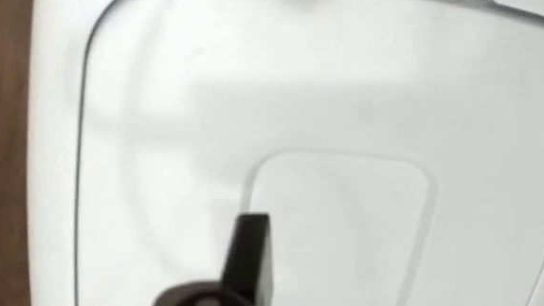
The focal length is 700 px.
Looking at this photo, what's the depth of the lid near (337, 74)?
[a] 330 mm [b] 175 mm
[a] 330 mm
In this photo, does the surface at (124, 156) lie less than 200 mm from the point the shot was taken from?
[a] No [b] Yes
[a] No
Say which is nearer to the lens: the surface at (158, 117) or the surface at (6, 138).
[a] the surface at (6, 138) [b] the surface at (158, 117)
[b] the surface at (158, 117)
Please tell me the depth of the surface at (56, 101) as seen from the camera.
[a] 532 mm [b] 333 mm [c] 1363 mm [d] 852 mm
[b] 333 mm
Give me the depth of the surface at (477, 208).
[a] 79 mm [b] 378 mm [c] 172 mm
[b] 378 mm
